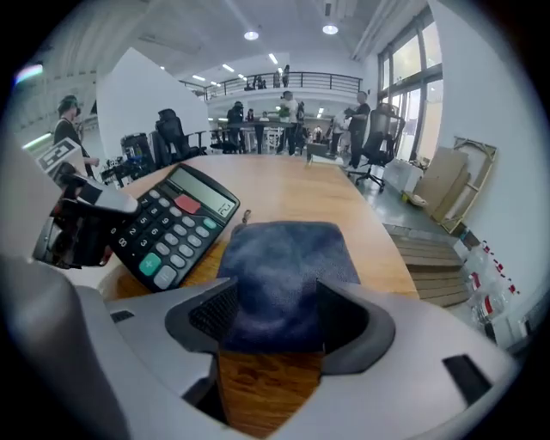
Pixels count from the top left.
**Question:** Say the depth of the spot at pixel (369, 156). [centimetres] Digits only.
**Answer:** 151.2

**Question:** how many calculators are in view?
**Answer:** There is one calculator.

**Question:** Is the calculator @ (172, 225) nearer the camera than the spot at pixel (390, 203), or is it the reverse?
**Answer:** calculator @ (172, 225)

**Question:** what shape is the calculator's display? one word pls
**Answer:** Rectangular

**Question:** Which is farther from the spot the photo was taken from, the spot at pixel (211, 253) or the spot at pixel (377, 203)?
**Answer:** spot at pixel (377, 203)

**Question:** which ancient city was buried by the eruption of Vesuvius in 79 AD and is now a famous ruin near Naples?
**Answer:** Pompeii

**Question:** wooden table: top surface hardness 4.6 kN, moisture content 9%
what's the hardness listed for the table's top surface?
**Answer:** The table's top surface hardness is listed as 4.6 kN.

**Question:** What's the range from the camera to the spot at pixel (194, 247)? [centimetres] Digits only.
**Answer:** 13.1

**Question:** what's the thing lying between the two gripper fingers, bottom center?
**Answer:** A dark blue cloth-like item

